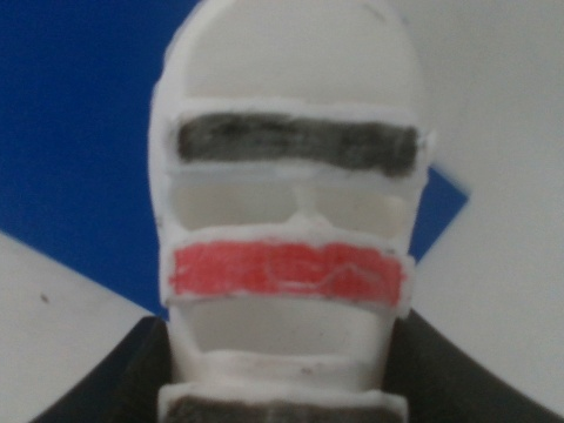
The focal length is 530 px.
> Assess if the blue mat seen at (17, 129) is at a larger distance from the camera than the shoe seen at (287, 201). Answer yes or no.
yes
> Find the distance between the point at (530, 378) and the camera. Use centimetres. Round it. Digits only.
23
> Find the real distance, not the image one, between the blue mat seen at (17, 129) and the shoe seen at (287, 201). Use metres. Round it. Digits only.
0.11
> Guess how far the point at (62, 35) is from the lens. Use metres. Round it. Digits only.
0.15
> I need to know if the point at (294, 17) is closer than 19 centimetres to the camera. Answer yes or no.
yes
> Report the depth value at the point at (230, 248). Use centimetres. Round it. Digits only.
8
